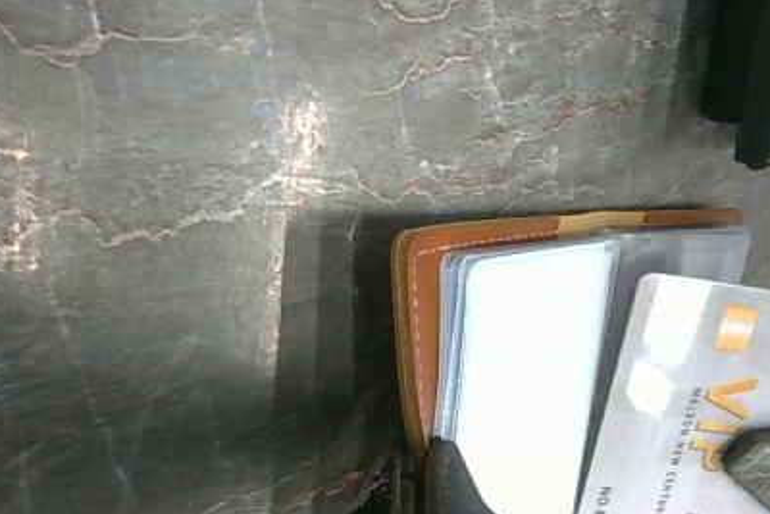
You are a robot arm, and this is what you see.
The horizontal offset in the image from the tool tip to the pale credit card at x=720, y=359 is 0.074 m right.
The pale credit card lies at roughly 0.186 m from the camera.
